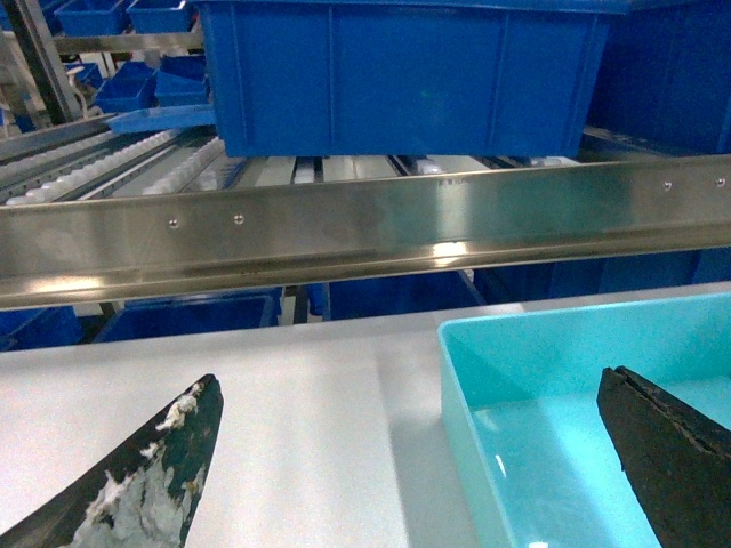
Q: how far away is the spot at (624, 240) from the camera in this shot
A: roughly 19.0 in
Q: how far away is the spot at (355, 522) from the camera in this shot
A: roughly 13.4 in
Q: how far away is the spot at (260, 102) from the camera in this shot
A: roughly 20.9 in
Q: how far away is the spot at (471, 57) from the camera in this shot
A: roughly 20.7 in
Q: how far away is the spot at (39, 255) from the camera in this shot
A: roughly 16.7 in
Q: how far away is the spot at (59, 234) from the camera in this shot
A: roughly 16.5 in
